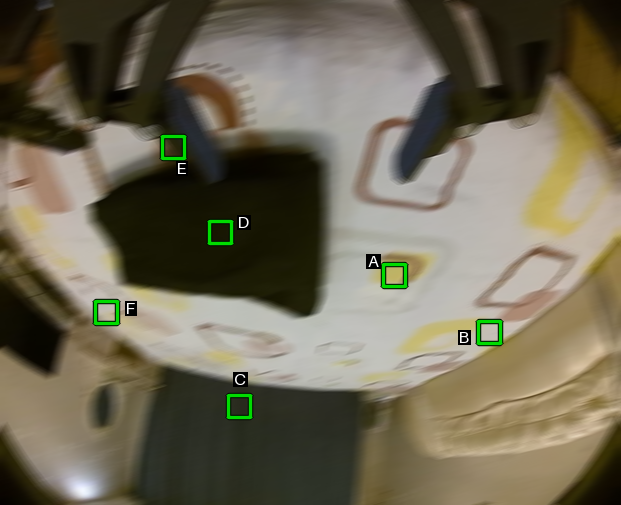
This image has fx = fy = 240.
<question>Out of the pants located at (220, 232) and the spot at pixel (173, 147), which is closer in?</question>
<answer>the spot at pixel (173, 147)</answer>
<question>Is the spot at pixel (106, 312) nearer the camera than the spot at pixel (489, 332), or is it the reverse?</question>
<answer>the spot at pixel (489, 332)</answer>
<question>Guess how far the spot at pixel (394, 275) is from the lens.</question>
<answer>366 mm</answer>
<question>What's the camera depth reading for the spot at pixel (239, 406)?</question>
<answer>2308 mm</answer>
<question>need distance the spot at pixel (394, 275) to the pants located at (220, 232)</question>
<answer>268 mm</answer>
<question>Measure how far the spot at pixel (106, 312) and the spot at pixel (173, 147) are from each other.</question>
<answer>1094 mm</answer>
